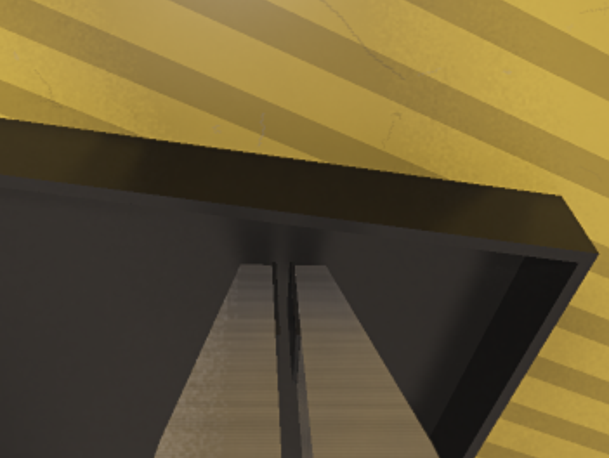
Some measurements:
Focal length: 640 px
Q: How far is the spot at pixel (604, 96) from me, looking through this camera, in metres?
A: About 0.147 m
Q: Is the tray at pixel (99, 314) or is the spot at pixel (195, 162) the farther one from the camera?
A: The tray at pixel (99, 314)
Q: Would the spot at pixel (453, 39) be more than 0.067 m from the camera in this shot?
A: Yes
